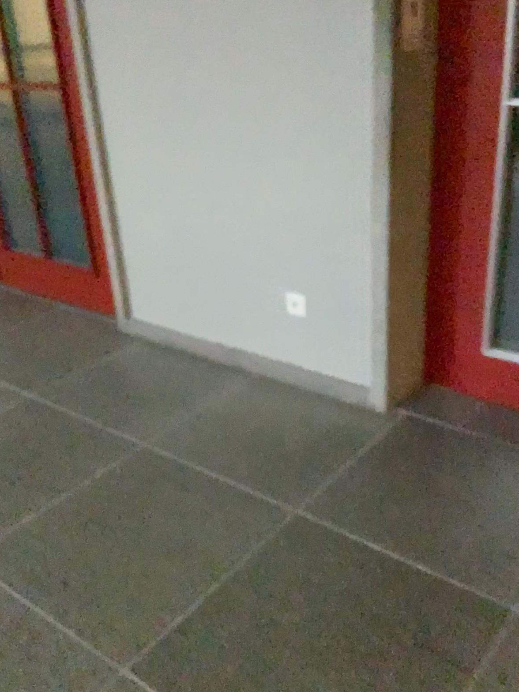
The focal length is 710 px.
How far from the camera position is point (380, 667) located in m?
1.64

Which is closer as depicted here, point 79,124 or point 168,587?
point 168,587

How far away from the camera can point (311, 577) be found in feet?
6.29

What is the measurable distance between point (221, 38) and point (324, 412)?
1.41m

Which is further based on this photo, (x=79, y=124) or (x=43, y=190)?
(x=43, y=190)

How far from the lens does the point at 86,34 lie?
2955 mm

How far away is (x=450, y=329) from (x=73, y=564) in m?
1.54

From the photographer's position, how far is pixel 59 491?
234cm

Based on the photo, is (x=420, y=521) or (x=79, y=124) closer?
(x=420, y=521)

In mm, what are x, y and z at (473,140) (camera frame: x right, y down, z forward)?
(705, -677, 2326)

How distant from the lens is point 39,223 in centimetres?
379

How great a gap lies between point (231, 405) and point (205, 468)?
423 millimetres

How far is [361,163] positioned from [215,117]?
66 centimetres

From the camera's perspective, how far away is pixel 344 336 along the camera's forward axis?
2673mm

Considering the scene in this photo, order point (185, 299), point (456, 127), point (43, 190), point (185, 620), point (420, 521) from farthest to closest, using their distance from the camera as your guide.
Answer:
point (43, 190), point (185, 299), point (456, 127), point (420, 521), point (185, 620)

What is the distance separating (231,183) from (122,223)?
2.36 ft

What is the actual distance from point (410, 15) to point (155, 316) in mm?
1762

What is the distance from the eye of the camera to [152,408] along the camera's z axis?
9.14 ft

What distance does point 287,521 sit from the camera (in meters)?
2.13

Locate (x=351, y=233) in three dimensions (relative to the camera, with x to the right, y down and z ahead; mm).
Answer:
(319, -393, 2476)

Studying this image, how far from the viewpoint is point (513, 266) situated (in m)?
2.43

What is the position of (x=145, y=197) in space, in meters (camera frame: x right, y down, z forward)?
(-0.49, -0.64, 3.09)

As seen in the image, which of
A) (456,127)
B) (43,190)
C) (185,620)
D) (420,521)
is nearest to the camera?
(185,620)
